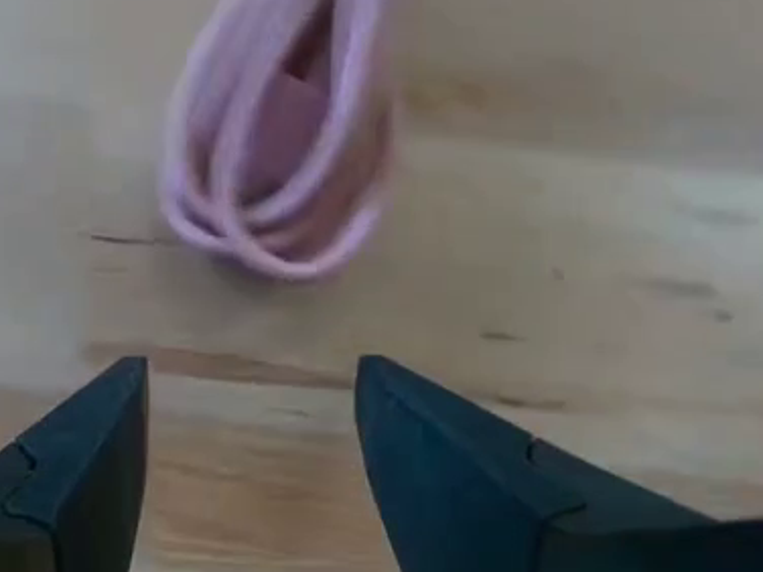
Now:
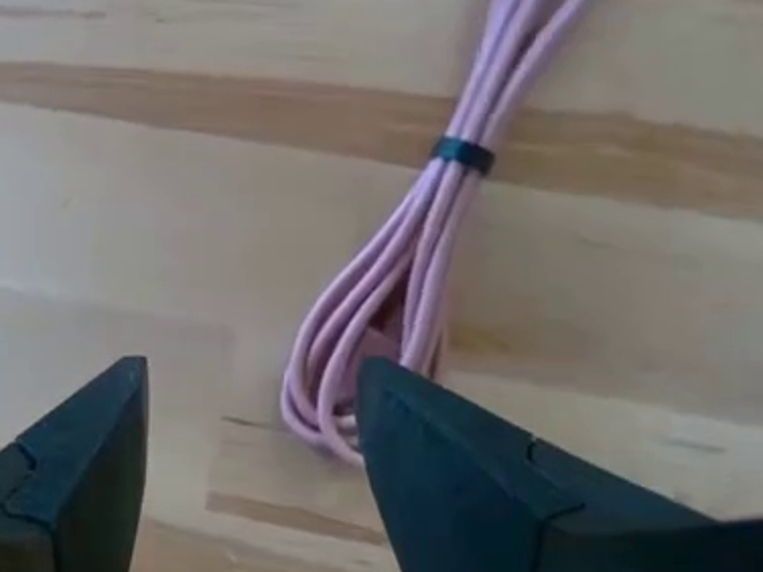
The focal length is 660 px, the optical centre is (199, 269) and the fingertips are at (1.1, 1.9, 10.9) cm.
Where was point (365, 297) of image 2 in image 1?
[266, 38]
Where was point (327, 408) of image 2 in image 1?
[229, 201]
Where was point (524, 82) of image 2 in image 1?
out of view
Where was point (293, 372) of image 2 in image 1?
[175, 154]
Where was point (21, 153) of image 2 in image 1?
out of view
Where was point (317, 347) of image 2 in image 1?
[207, 107]
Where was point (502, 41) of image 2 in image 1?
out of view
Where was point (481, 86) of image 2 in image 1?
out of view
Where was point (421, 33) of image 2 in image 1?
out of view
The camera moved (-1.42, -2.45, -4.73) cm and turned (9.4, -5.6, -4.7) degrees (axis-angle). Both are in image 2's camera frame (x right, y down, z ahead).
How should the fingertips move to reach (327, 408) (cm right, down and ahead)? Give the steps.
Same point in image 1: (229, 201)
Lens distortion: small
With the camera's turn undone = (229, 201) rotated by (-9.4, 5.6, 4.7) degrees = (295, 315)
Shift in y = 315 - 408 = -93 px
Pixels from centre = 315 - 269 = 46 px
Depth = (focal length * move down - pixels from centre * move ahead) / shift = (660 * (-2.45) - 46 * (-4.73)) / (-93) = (-1617 - (-217.58)) / (-93) = -1399.42 / (-93) = 15.0 cm
Right of the camera = (x - centre x) * depth / focal length = (327 - 199) * 15.0 / 660 = 2.9 cm
Down from the camera = (y - centre y) * depth / focal length = (408 - 269) * 15.0 / 660 = 3.2 cm
Offset = (right, down, depth) - fingertips = (2.9, 3.2, 15.0) - (1.1, 1.9, 10.9) = (1.8, 1.3, 4.1) cm
Is that point where the fingertips would close? no
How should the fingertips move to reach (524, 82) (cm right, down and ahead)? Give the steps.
Same point in image 1: out of view, so can't triangulate
Estimated depth ≈ 13.5 cm
Right of the camera = (x - centre x) * depth / focal length = (524 - 199) * 13.5 / 660 = 6.6 cm
Down from the camera = (y - centre y) * depth / focal length = (82 - 269) * 13.5 / 660 = -3.8 cm
Offset = (right, down, depth) - fingertips = (6.6, -3.8, 13.5) - (1.1, 1.9, 10.9) = (5.5, -5.7, 2.6) cm
Is that point where the fingertips would close? no
